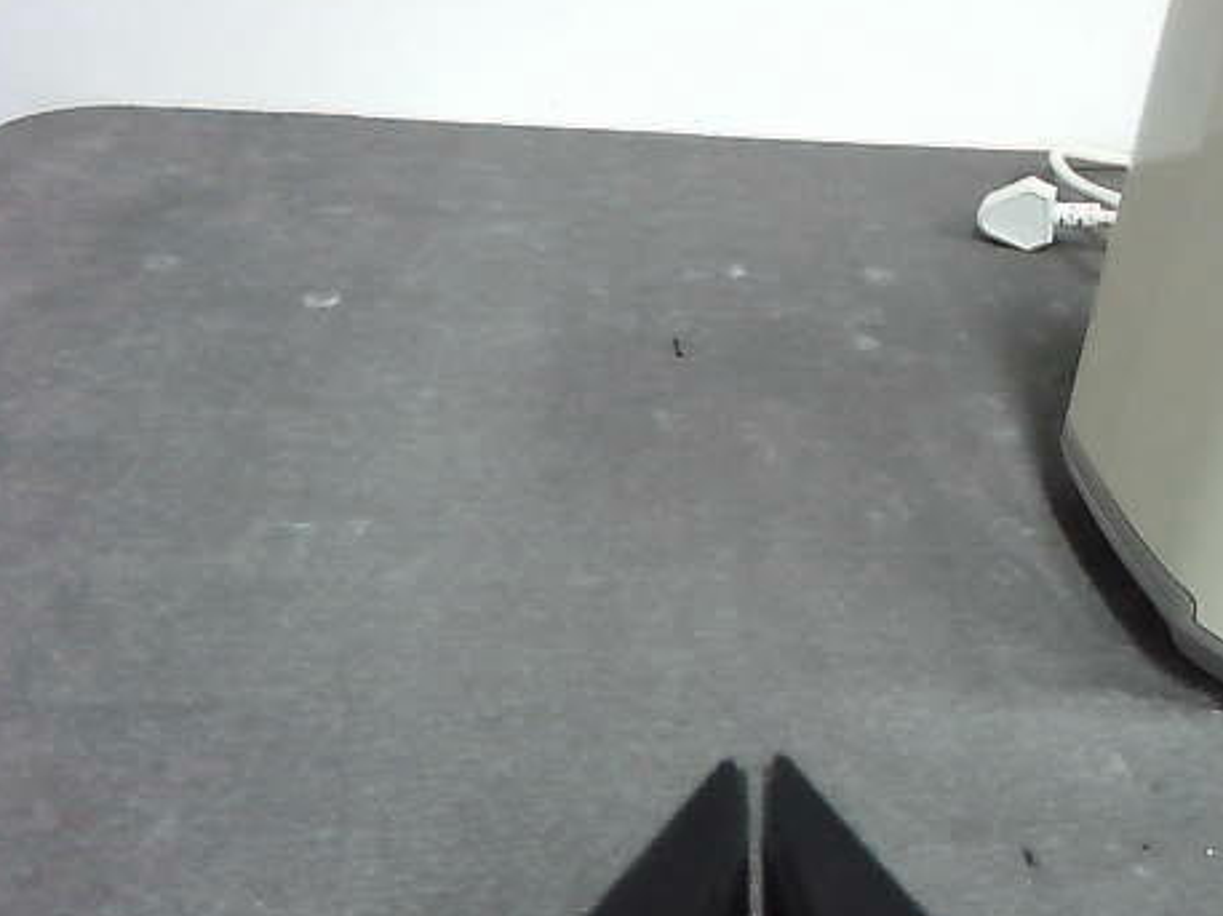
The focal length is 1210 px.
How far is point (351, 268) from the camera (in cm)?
51.7
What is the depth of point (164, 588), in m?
0.330
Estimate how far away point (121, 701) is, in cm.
29.4
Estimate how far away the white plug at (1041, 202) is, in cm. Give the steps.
True size ≈ 3.2 cm
Edges: (1033, 176), (1054, 239)
Size in pixels = √((1054 − 1033)² + (239 − 176)²) = 66 px
Distance = focal length × true size ÷ size in pixels = 1210 × 3.2 ÷ 66 = 58.7 cm
